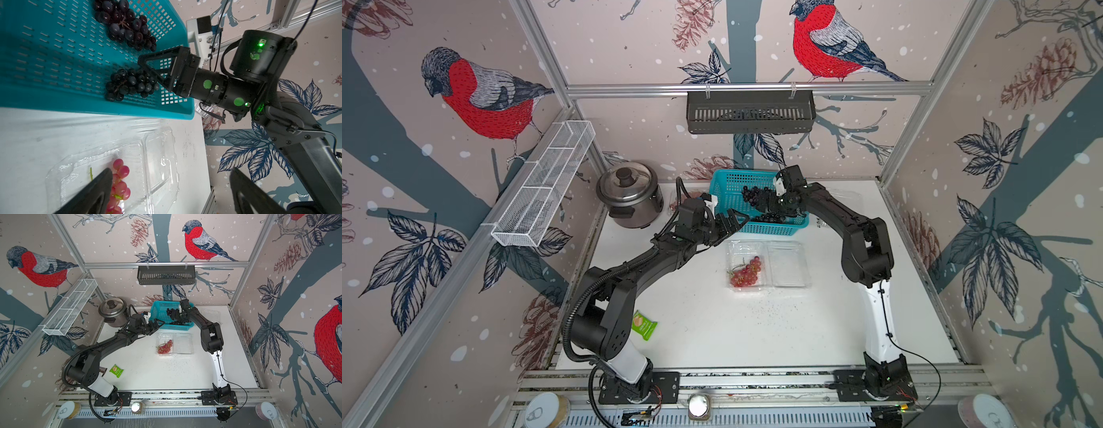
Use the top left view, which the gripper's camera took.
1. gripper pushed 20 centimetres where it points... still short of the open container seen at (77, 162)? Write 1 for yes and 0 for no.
0
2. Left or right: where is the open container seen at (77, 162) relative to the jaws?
left
